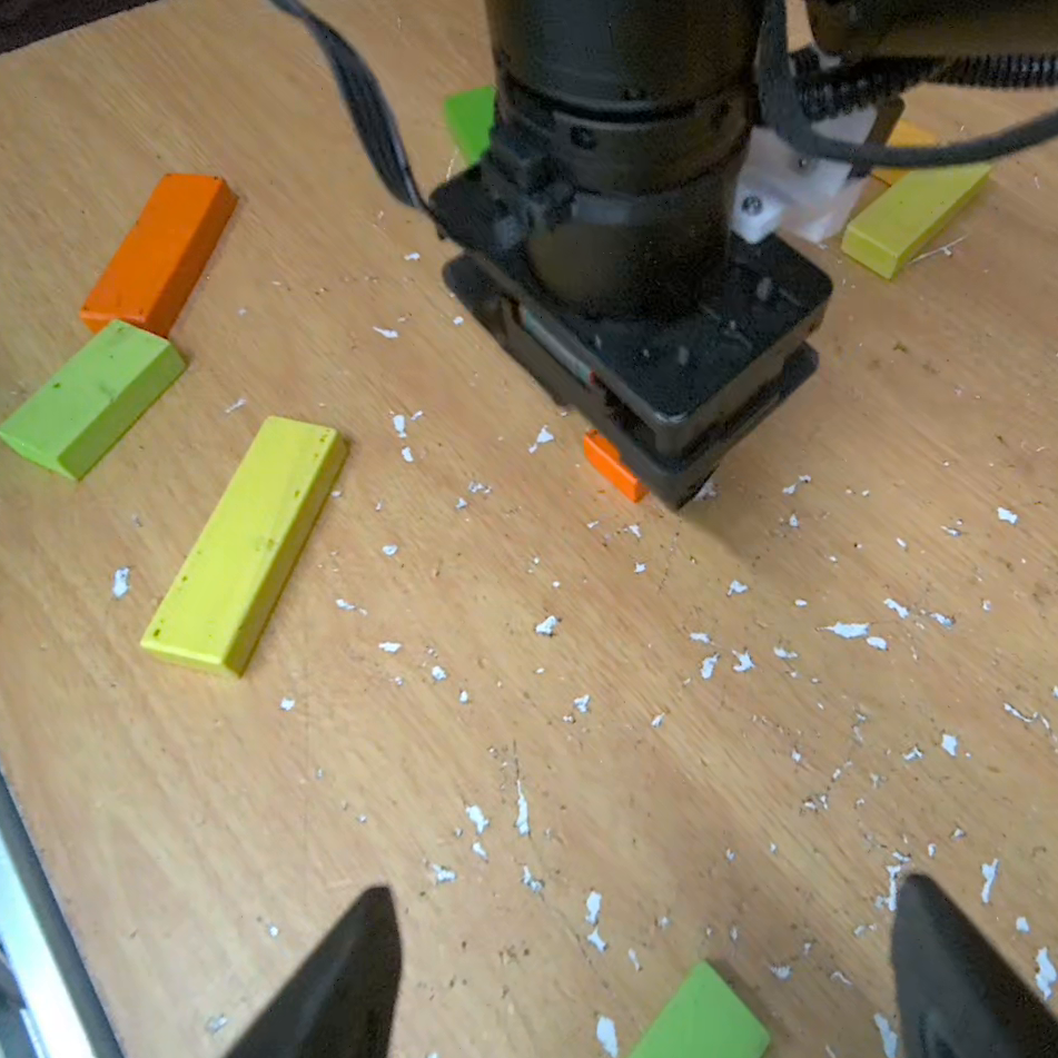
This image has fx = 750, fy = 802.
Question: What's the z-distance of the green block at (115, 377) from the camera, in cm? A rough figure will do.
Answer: 29 centimetres

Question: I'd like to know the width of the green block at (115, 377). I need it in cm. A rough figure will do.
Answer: 3 centimetres

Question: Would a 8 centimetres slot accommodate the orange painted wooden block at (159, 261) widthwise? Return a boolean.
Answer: true

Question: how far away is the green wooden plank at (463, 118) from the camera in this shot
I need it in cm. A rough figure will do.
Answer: 39 centimetres

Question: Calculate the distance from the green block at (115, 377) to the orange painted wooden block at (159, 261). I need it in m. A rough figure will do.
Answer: 0.06 metres

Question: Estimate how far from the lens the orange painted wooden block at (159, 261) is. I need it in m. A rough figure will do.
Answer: 0.33 metres

